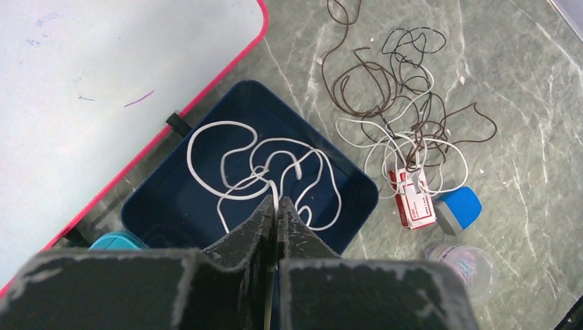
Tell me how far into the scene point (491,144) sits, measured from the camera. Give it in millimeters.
About 388 millimeters
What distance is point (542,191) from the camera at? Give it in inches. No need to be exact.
About 15 inches
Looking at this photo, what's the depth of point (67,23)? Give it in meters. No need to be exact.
About 0.22 meters
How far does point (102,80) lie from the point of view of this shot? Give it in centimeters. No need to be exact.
About 25 centimeters
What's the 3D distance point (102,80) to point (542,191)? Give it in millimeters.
About 526 millimeters
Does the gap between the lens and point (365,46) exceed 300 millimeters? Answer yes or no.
Yes
